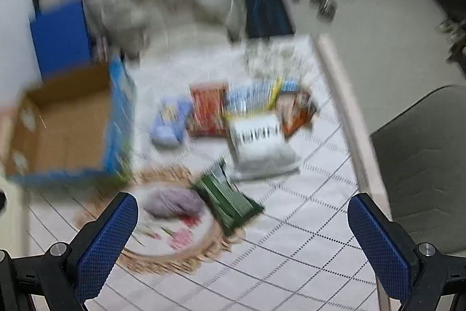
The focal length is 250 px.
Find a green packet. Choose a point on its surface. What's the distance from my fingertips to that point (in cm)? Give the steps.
Where the fingertips would meet: at (242, 191), depth: about 12.9 cm
Green packet: at (228, 200), depth: about 46.2 cm
Ahead = object depth - fingertip depth = 46.2 - 12.9 = 33.3 cm
Right of the fingertips: about -2.4 cm
Down from the fingertips: about 11.2 cm
Straight-line distance = sqrt(ahead^2 + right^2 + down^2) = sqrt(33.3^2 + (-2.4)^2 + 11.2^2) = 35.2 cm
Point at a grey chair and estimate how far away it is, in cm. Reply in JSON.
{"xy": [445, 168], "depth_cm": 42.6}
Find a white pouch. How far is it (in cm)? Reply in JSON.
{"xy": [261, 145], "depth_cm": 48.4}
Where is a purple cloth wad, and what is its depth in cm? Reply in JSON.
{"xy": [173, 203], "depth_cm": 45.6}
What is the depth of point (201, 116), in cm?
52.9
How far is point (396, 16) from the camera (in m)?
1.642
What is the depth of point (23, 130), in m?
0.493
